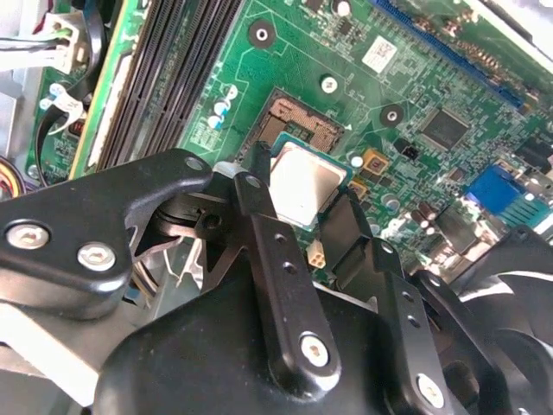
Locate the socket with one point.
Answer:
(298, 128)

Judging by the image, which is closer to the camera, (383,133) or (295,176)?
(295,176)

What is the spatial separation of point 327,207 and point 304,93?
57 millimetres

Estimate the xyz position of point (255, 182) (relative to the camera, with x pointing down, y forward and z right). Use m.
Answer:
(-0.007, 0.113, -0.007)

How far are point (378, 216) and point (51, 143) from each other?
0.19 m

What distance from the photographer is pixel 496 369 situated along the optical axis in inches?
3.61

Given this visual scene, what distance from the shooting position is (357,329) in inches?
3.27

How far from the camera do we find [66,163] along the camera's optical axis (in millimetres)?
183

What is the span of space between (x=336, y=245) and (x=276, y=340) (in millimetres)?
79

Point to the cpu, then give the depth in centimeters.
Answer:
(303, 183), 15.1 centimeters

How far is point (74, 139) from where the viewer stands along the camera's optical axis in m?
0.17

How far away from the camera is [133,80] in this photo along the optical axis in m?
0.15

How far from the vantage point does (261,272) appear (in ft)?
0.25

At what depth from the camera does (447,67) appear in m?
0.16

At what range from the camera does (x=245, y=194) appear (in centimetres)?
10.4

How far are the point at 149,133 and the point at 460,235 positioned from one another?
0.17 meters

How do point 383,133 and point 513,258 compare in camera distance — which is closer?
point 513,258

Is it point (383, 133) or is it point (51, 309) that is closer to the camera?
point (51, 309)

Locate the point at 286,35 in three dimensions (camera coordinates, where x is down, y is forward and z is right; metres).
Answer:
(-0.076, 0.152, 0.005)
